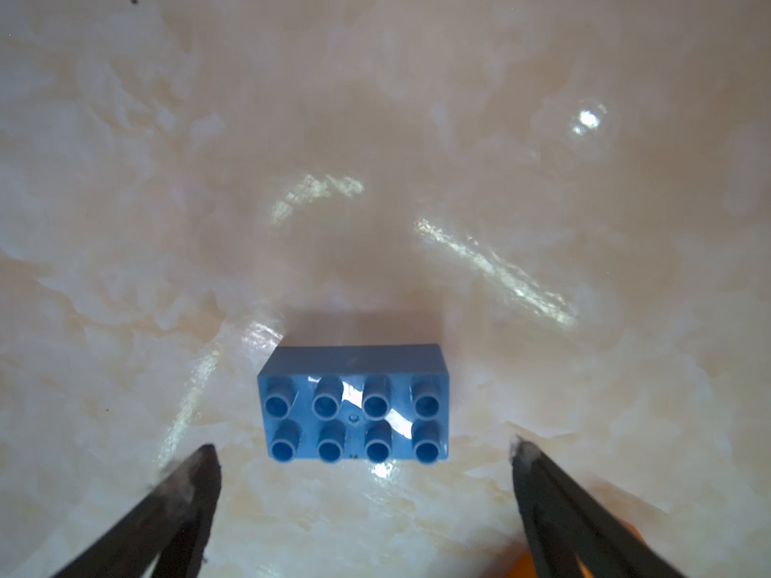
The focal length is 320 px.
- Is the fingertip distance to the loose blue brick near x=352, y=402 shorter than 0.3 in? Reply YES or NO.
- NO
